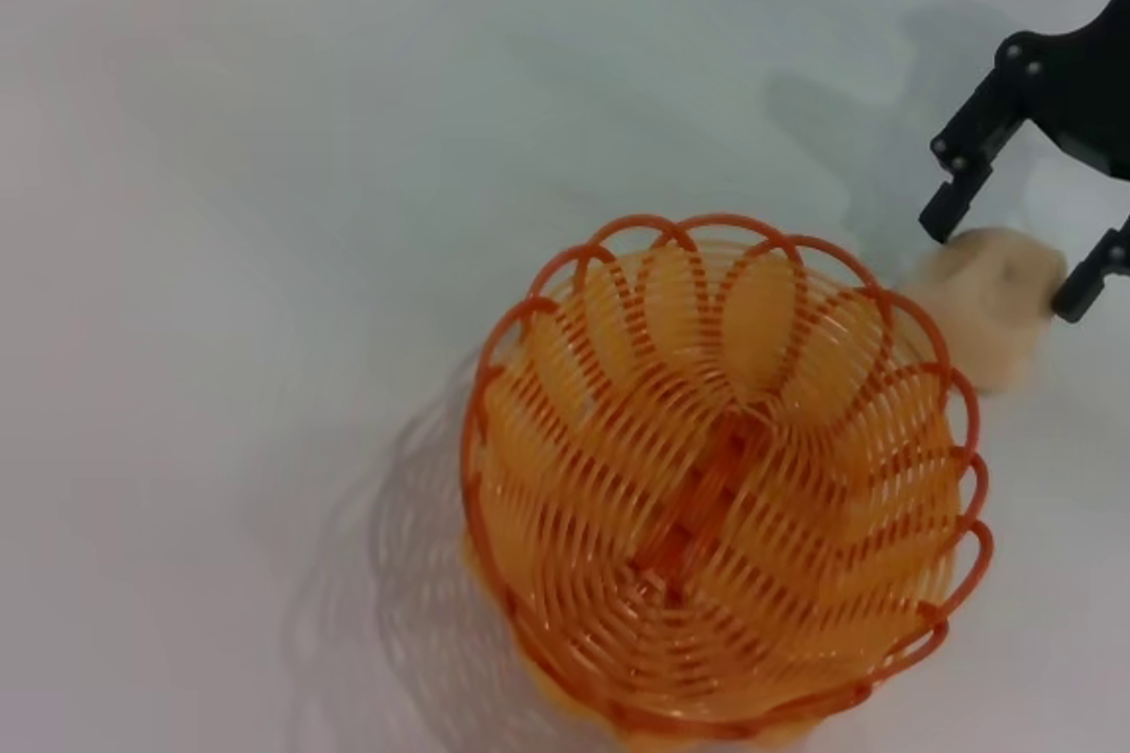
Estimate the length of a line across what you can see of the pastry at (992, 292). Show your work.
Real size: about 4.6 cm
Edge pixels: (949, 245), (1039, 343)
Apparent size = sqrt((1039 - 949)^2 + (343 - 245)^2) = 133 px
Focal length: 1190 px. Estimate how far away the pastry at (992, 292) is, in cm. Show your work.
Depth = focal length * real size / apparent size = 1190 * 4.6 / 133 = 41.2 cm
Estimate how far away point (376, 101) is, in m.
0.448
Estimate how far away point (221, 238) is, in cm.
37.3
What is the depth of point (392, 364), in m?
0.357
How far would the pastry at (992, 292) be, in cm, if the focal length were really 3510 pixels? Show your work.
Depth = focal length * real size / apparent size = 3510 * 4.6 / 133 = 121.4 cm
